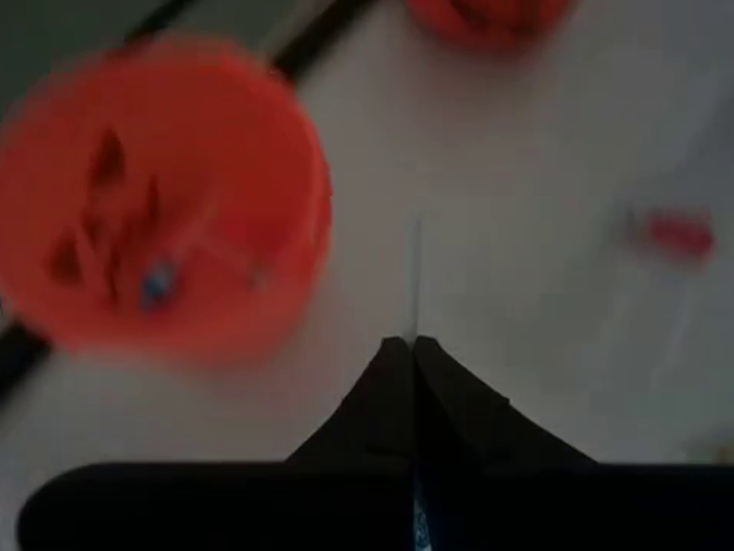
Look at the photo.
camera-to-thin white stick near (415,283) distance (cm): 31.2
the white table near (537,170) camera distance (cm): 34.5
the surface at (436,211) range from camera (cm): 33.2
